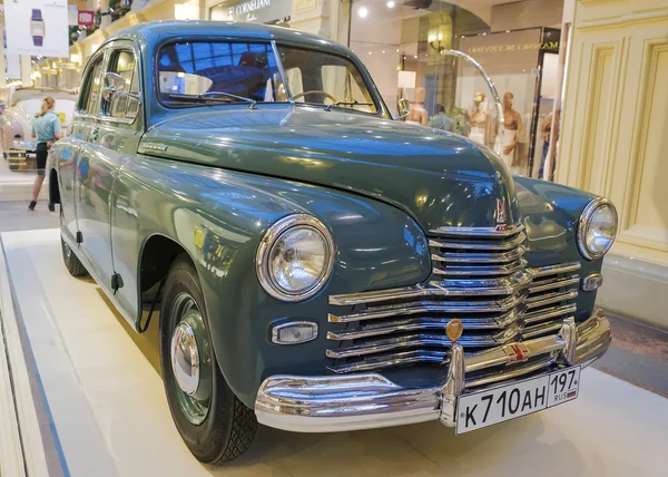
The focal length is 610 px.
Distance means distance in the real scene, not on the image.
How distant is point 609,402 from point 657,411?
197mm

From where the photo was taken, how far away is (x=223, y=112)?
271cm

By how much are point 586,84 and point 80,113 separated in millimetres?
3671

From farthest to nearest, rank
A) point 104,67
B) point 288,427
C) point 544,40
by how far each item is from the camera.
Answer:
1. point 544,40
2. point 104,67
3. point 288,427

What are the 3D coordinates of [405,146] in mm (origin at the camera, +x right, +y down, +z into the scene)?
(244, -312, 2064)

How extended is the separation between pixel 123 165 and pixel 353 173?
1.19 meters

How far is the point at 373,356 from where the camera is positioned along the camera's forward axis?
1809 mm

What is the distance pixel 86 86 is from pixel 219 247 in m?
2.98

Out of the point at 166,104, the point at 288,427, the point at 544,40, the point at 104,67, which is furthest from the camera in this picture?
the point at 544,40

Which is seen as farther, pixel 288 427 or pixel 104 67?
pixel 104 67

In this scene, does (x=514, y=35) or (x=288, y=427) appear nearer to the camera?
(x=288, y=427)

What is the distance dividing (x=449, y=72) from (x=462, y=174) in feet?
18.0

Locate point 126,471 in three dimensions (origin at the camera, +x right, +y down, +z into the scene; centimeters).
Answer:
(-68, 77, 199)

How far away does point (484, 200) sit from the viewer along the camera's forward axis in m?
1.95

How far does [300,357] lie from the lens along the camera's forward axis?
171cm

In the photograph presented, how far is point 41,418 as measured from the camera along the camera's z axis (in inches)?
90.4

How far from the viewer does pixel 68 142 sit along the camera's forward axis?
387cm

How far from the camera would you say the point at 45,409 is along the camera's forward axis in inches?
93.2

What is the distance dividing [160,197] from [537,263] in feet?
4.46

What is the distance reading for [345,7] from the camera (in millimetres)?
7344

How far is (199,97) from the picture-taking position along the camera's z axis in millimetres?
2816

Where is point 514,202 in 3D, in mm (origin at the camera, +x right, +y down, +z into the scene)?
(619, -124, 2080)

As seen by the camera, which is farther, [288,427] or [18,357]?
[18,357]
